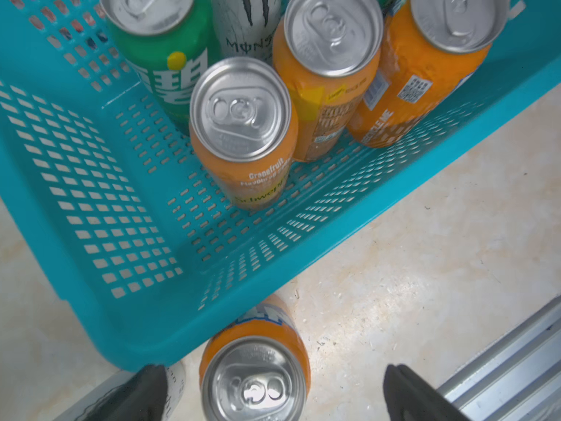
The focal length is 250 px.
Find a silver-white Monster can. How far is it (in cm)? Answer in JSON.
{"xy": [246, 20], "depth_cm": 17.9}
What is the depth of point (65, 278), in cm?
13.6
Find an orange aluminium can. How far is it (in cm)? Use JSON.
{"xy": [243, 124], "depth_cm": 12.8}
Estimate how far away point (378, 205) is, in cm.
14.1
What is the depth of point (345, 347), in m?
0.24
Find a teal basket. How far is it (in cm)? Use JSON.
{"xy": [158, 261], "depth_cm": 20.3}
